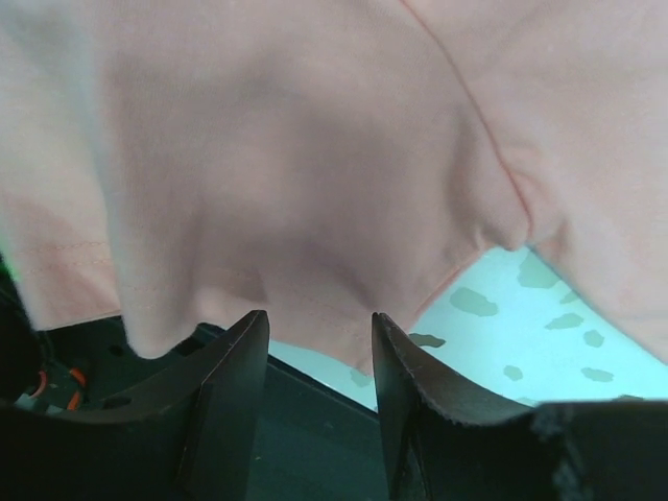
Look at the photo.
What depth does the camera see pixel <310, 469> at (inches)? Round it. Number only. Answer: 9
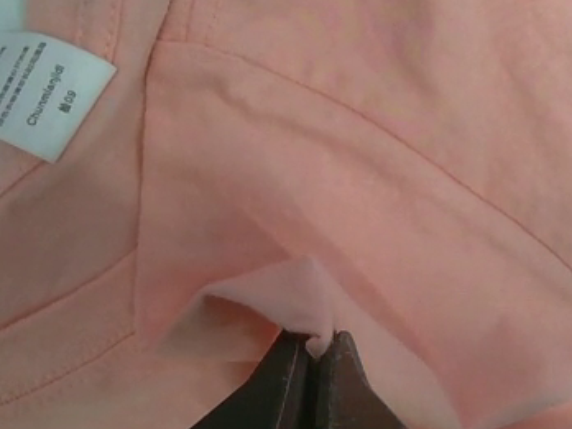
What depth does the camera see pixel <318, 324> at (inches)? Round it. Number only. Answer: 6
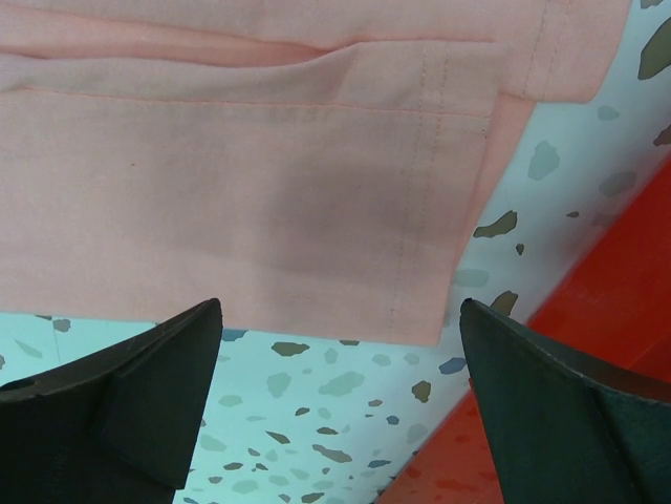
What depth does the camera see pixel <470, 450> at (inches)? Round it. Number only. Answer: 10
